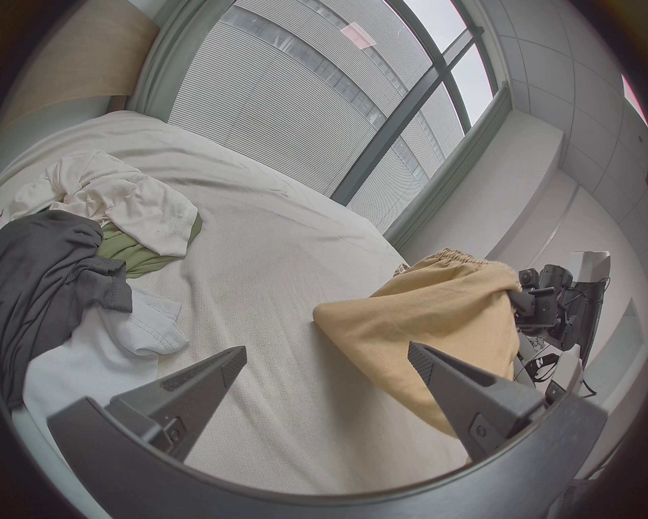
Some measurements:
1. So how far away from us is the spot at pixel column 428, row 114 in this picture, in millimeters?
It's roughly 1110 mm from the lens.
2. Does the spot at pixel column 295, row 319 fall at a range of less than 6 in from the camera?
Nope
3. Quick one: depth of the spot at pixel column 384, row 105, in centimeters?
104.4 cm.
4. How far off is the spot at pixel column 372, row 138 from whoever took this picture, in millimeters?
Approximately 1216 mm.
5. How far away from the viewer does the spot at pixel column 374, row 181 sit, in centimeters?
Estimated at 140.4 cm.
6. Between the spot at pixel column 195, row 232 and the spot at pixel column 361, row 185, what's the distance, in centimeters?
Around 137.9 cm, point to point.
